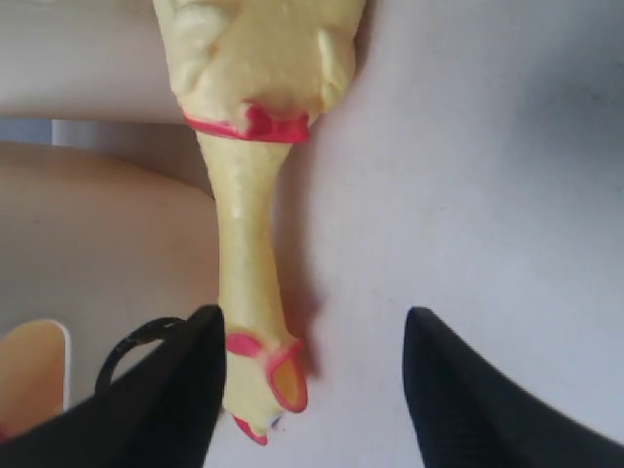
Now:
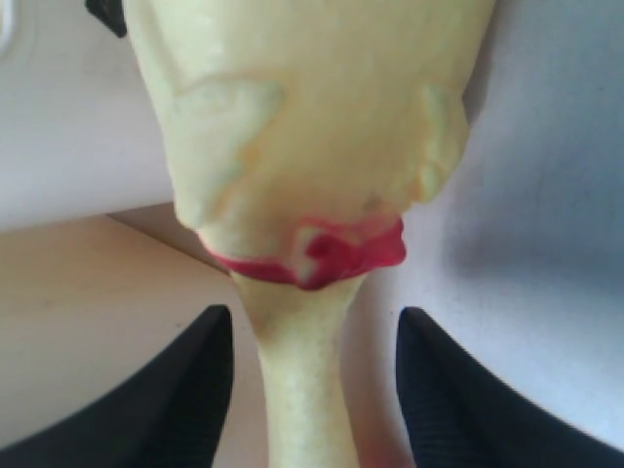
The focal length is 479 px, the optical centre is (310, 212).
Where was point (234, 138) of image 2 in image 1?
[205, 37]
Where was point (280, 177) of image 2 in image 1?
[230, 63]
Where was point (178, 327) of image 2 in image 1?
[162, 202]
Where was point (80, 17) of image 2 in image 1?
out of view
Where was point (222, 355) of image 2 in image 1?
on the gripper
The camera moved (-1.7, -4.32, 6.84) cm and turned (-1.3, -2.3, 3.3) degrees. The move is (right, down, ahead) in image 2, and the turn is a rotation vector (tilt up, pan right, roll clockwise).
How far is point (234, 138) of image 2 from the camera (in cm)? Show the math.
Match in image 1: (205, 37)
Lens distortion: small
Without the rotation = (205, 37) rotated by (1.3, 2.3, -3.3) degrees = (214, 32)
Shift in y = 32 - 138 = -106 px
Pixels from centre = 32 - 212 = -180 px
Depth = (focal length * move down - pixels from centre * move ahead) / shift = (479 * (-4.32) - (-180) * 6.84) / (-106) = (-2069.28 - (-1231.2)) / (-106) = -838.08 / (-106) = 7.9 cm
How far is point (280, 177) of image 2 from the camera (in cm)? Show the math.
Match in image 1: (230, 63)
Lens distortion: small
Without the rotation = (230, 63) rotated by (1.3, 2.3, -3.3) degrees = (240, 56)
Shift in y = 56 - 177 = -121 px
Pixels from centre = 56 - 212 = -156 px
Depth = (focal length * move down - pixels from centre * move ahead) / shift = (479 * (-4.32) - (-156) * 6.84) / (-121) = (-2069.28 - (-1067.04)) / (-121) = -1002.24 / (-121) = 8.3 cm
